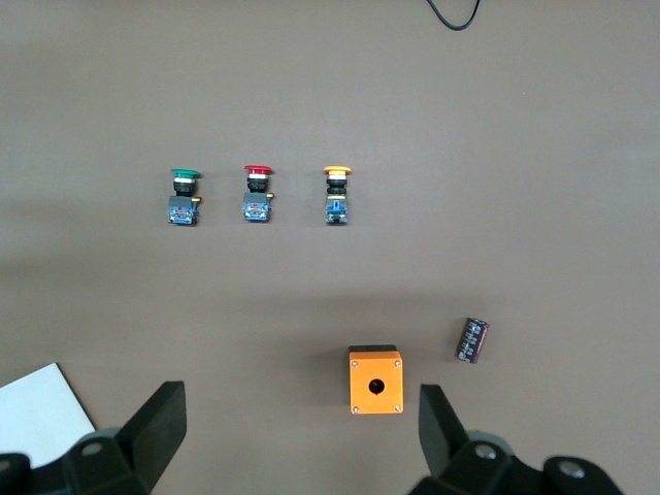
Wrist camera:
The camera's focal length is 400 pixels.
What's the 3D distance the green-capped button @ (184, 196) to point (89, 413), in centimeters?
37.9 cm
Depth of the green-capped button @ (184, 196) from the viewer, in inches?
22.7 in
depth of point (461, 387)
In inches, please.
24.0 in
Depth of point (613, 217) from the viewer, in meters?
0.586 m
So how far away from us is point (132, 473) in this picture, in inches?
4.1 in
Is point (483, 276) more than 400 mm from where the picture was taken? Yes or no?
Yes
